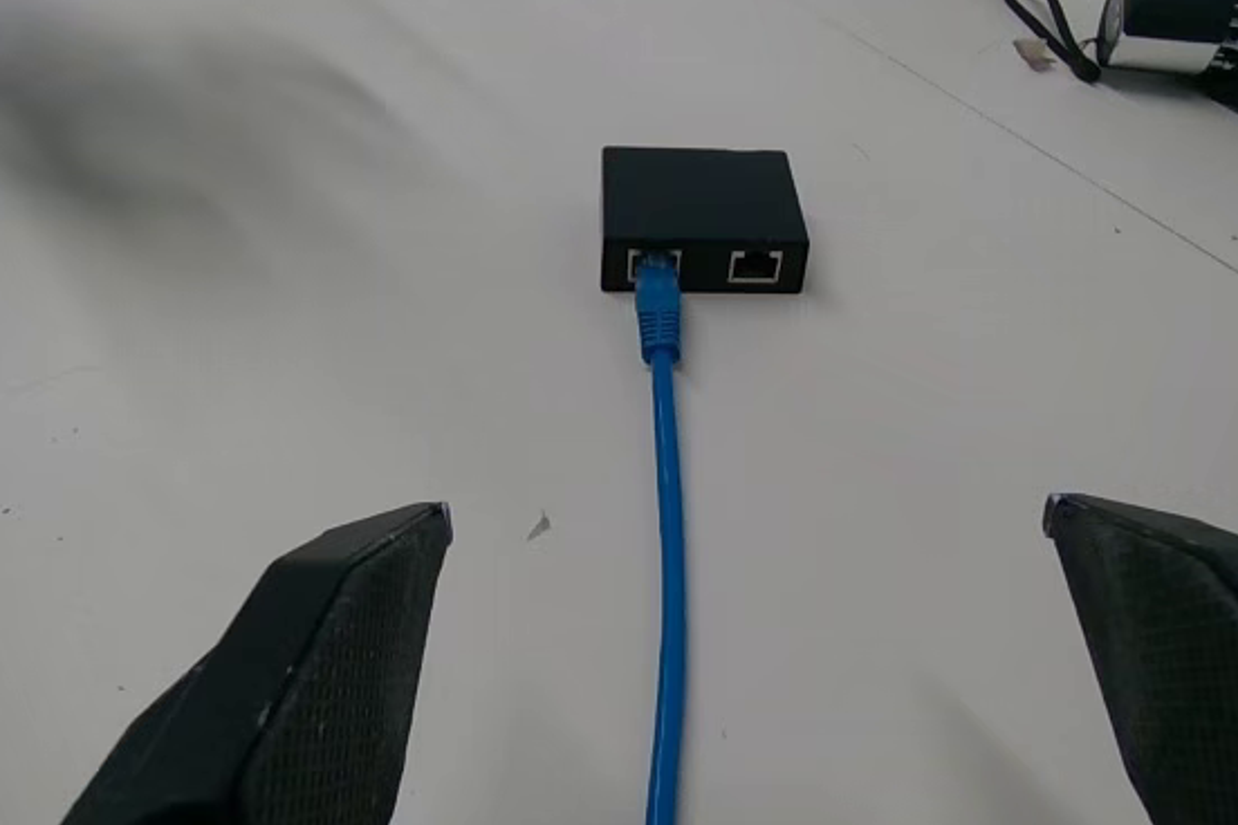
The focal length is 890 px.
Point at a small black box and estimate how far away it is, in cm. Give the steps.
Location: (714, 207)
Endpoints: (603, 218), (800, 221)
Span in the image = √((800 - 603)² + (221 - 218)²) = 197 px
Real span ≈ 5.2 cm
Depth = focal length · real span / span in the image = 890 · 5.2 / 197 = 23.5 cm
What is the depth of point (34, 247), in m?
0.235
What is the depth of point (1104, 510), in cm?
9.1
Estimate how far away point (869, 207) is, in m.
0.265
